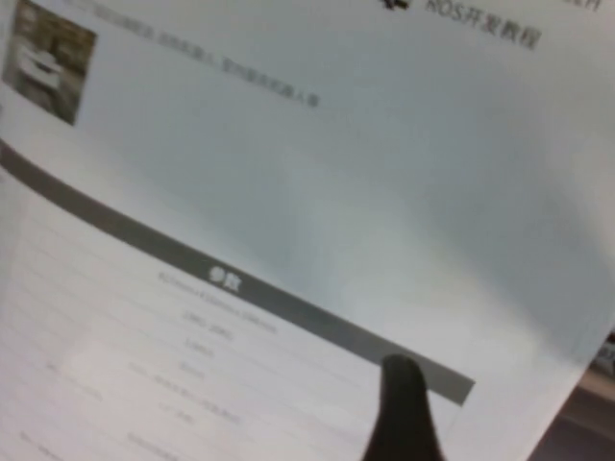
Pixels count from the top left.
Input: Which lies at a shorter distance from the camera: the page at column 289, row 192 or point column 495, row 78?
Output: point column 495, row 78
Input: Find how much deeper point column 229, row 373 is than point column 536, row 108 in this image. I need it in millimetres. Digits only.
Output: 43
Input: Identify the one closer to the camera: point column 61, row 20 or point column 610, row 140.
Output: point column 610, row 140
Input: Which is farther out, point column 46, row 341 or point column 302, row 356?
Output: point column 46, row 341
Input: Calculate the distance from the page at column 289, row 192 to point column 61, row 20. I need it in millimetres. Digits only.
Output: 87
